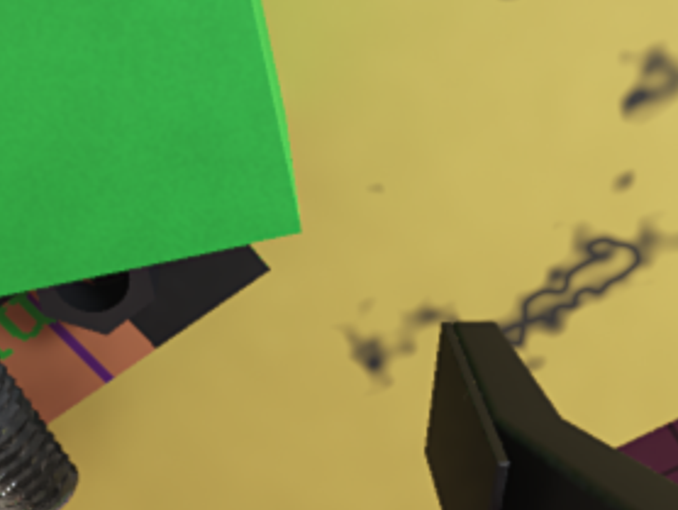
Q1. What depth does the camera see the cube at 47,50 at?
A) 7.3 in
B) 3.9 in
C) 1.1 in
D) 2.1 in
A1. B) 3.9 in

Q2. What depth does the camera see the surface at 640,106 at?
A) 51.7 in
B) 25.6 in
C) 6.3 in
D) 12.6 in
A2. C) 6.3 in

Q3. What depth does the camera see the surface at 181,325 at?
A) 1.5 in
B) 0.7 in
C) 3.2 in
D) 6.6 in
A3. D) 6.6 in

